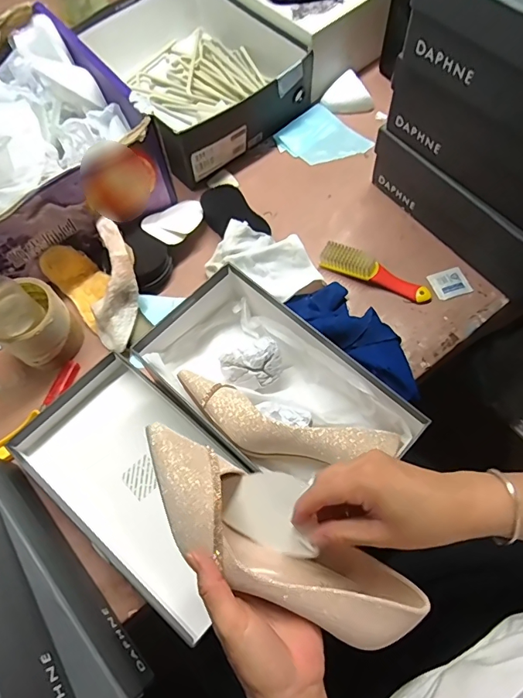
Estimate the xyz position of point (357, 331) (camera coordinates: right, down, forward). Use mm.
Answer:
(121, -20, 556)

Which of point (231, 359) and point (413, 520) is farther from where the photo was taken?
point (231, 359)

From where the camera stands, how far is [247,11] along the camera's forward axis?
2.436 feet

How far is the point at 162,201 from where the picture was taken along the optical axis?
66.3 cm

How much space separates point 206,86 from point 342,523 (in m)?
0.74

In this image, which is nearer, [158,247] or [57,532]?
[57,532]

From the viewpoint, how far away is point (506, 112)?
0.45m

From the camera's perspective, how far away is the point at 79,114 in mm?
655

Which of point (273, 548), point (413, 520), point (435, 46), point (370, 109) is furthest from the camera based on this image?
point (370, 109)

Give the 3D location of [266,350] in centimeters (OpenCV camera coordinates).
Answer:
(0.7, 0.3, 51.9)

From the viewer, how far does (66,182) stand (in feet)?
1.80

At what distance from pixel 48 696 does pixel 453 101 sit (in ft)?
2.21

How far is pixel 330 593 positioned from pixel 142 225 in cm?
53.3

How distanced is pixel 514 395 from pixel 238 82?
75.3cm

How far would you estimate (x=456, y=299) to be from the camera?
59.5cm

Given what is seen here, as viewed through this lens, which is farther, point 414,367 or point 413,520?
point 414,367

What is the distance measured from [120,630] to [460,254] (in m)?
0.63

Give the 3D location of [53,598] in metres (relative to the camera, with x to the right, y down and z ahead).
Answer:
(-0.186, 0.225, 0.388)

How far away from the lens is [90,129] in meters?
0.60

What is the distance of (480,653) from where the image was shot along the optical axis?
0.31 m

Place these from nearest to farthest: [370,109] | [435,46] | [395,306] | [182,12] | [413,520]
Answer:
[413,520]
[435,46]
[395,306]
[370,109]
[182,12]

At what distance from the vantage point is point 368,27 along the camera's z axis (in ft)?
2.45

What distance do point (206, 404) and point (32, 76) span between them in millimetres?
523
